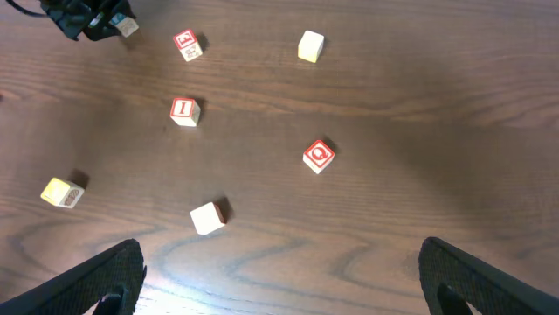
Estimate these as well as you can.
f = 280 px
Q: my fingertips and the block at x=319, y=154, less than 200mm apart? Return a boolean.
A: False
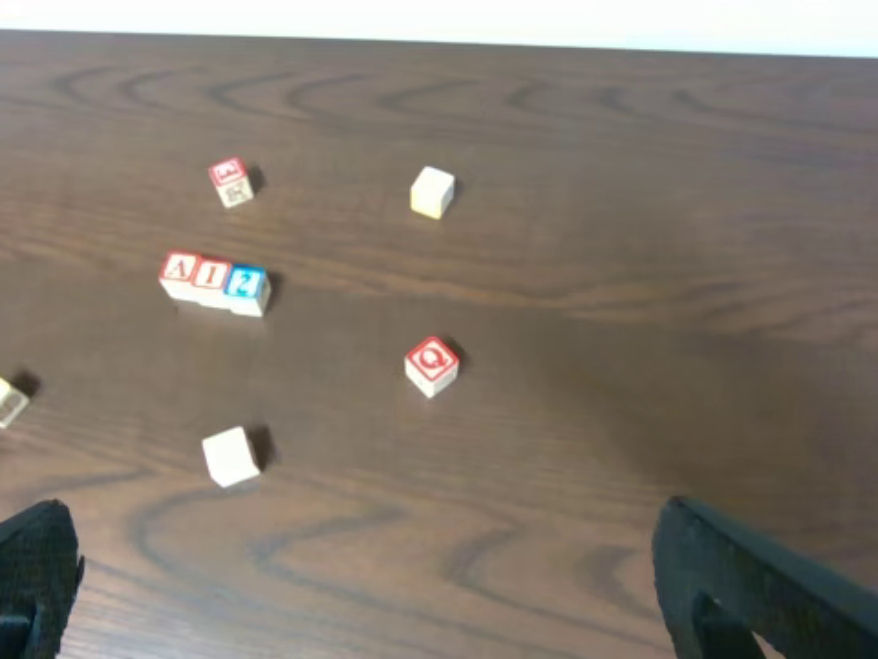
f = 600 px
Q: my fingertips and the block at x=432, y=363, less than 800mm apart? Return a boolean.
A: True
